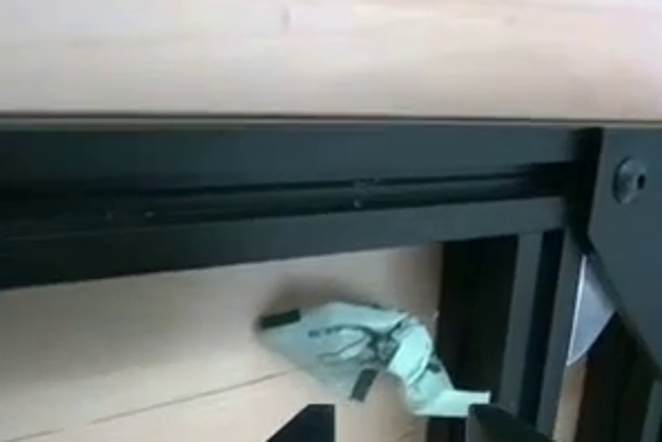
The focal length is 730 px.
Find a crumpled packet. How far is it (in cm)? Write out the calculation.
Position in the image: (375, 351)
Endpoints: (255, 328), (446, 370)
Apparent span = √((446 − 255)² + (370 − 328)²) = 196 px
Actual span ≈ 3.9 cm
Distance = focal length × actual span / apparent span = 730 × 3.9 / 196 = 14.5 cm
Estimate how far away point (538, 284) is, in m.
0.147
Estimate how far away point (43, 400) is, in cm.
11.6
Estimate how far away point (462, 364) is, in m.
0.155
